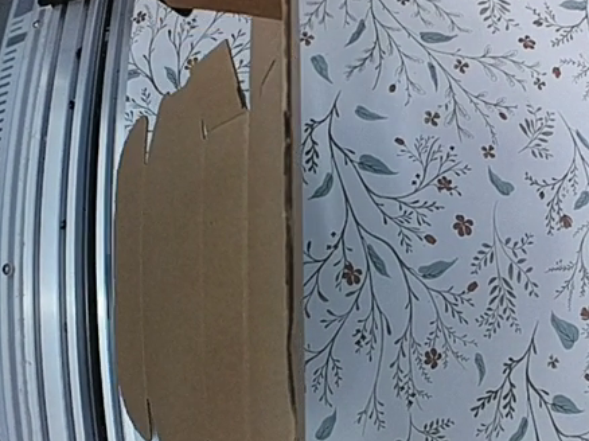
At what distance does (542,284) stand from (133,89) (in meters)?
0.393

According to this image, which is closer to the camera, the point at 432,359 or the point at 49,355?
the point at 432,359

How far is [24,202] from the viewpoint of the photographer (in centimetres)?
38.2

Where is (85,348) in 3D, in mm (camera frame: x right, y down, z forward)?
(-179, 107, 353)

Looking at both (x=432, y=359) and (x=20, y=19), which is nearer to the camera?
(x=432, y=359)

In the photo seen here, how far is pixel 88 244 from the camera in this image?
37.3cm

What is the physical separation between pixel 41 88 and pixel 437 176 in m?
0.392

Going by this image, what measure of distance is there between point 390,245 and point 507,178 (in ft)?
0.378

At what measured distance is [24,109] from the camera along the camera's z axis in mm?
407

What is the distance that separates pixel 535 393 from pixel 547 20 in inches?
13.70

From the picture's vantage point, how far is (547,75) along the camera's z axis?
1.203 ft

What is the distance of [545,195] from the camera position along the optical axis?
343 millimetres

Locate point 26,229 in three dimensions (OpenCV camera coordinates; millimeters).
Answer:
(-248, 5, 376)

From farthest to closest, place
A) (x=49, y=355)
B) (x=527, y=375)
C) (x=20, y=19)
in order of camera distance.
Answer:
(x=20, y=19) > (x=49, y=355) > (x=527, y=375)

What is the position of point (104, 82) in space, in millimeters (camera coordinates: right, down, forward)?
(-183, -135, 406)

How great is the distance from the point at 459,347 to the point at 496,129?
0.183m

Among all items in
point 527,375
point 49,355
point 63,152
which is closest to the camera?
point 527,375

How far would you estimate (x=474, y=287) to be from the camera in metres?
0.332

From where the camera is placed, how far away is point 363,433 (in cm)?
31.4

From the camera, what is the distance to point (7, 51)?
1.409ft

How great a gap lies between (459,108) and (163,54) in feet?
0.893

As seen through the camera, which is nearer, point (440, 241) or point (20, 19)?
point (440, 241)

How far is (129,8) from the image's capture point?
0.425 metres
